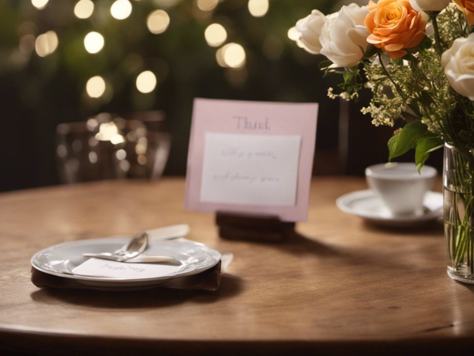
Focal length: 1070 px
Input: What depth does the camera see the white plate at pixel column 74, row 258 at? Reply in plain English.
Output: That's 130 centimeters.
Input: Which sits closer to the camera, the brown placemat at pixel column 178, row 283 or the small place card at pixel column 251, row 158, in this frame? Reply in plain English.
Output: The closer one is the brown placemat.
Input: is point column 154, row 152 nearer to camera compared to point column 298, row 149
Return a boolean.
Output: false
Input: Work out how far the white teacup at pixel column 401, row 186 is from the camera's viewpoint. Reply in plain English.
Output: 149 centimeters.
